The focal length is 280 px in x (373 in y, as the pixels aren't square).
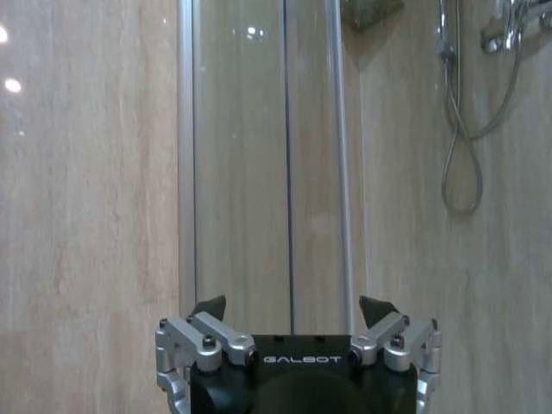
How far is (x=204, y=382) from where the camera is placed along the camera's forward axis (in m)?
0.120

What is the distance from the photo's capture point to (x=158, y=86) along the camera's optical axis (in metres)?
0.706

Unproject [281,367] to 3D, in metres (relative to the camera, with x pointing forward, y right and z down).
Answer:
(0.130, 0.001, 0.054)

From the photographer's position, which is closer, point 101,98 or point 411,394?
point 411,394

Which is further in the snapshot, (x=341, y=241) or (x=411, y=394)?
(x=341, y=241)

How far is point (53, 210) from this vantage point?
56.6cm

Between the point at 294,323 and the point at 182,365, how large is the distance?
1.043 feet

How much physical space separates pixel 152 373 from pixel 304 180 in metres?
0.527

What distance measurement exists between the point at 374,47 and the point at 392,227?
1.988 ft

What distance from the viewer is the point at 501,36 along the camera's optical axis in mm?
896

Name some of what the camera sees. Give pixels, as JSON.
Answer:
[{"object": "glass panel", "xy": [241, 172]}]

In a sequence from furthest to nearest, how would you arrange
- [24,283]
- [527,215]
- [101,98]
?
[527,215] > [101,98] > [24,283]

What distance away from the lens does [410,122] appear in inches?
44.39

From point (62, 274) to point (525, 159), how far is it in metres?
1.268

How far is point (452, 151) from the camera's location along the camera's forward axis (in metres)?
1.016

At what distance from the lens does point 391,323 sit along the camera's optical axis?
151 millimetres

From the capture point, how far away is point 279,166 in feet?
1.552

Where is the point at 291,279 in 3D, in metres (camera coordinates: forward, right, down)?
(0.450, 0.020, 0.081)
